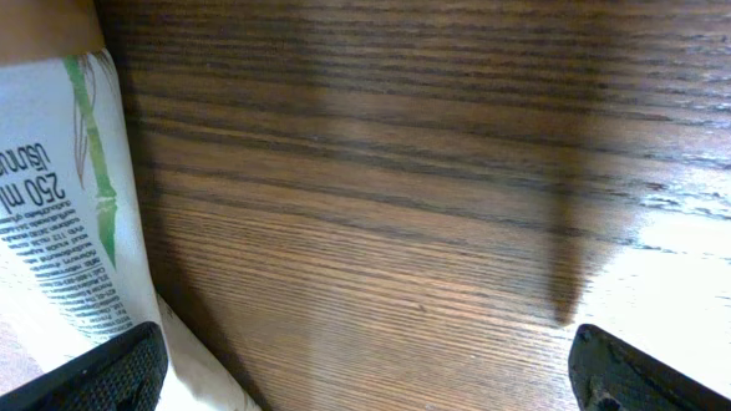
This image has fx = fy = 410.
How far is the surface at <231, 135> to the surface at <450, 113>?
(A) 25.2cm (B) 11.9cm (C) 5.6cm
(C) 5.6cm

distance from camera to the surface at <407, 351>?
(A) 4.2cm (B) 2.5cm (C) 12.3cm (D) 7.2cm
(C) 12.3cm

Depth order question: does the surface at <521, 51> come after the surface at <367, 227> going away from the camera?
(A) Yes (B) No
(B) No

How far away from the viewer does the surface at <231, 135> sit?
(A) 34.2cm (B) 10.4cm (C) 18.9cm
(B) 10.4cm

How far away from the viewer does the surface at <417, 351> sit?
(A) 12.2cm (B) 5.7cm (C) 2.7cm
(A) 12.2cm

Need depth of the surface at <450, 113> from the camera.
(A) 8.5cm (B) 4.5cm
(A) 8.5cm

